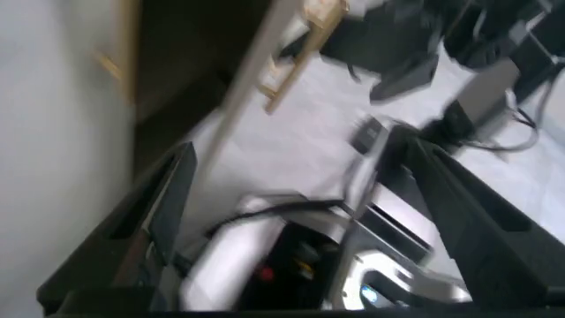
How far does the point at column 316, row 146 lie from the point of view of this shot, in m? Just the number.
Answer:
1.089
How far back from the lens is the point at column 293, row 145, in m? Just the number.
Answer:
1.032
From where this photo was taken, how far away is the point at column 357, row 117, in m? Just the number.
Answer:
1.280
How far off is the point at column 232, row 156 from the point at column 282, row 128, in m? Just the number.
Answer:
0.237
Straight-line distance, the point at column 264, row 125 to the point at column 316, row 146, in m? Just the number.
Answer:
0.220
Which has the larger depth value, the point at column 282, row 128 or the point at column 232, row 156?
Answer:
point at column 282, row 128
